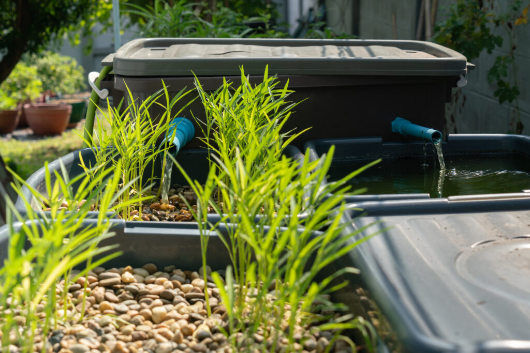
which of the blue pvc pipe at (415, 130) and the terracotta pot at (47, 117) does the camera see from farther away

the terracotta pot

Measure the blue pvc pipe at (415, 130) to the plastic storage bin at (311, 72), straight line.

~0.24 metres

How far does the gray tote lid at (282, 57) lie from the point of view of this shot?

~1.63 metres

